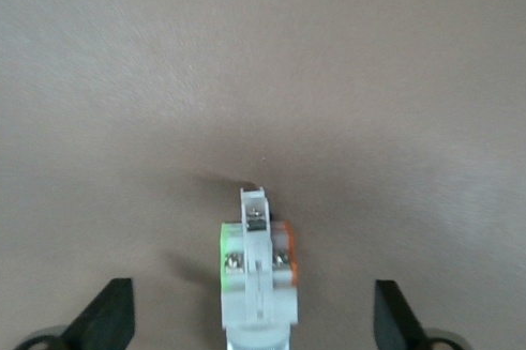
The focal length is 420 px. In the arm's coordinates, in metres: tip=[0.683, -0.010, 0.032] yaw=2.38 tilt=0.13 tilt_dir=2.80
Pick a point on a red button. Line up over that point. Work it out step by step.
Red button: at (256, 301)
Going straight down, the gripper lands at: (253, 303)
Offset right in the picture ≈ 0.001 m
Offset up in the picture ≈ 0.004 m
Picture right, in the arm's axes = (cos(yaw), sin(yaw)) = (cos(2.38), sin(2.38)) = (-0.724, 0.690)
Picture up, in the arm's axes = (-sin(yaw), cos(yaw)) = (-0.690, -0.724)
Move = offset right × picture right + offset up × picture up = 0.001 × (-0.724, 0.690) + 0.004 × (-0.690, -0.724) = (-0.003, -0.002) m
Target = tip + move = (0.683, -0.010) + (-0.003, -0.002) = (0.680, -0.012) m
Distance to move = √((-0.003)² + (-0.002)²) = 0.004 m
Already lined up (within 0.02 m)? 0.004 < 0.02, so yes
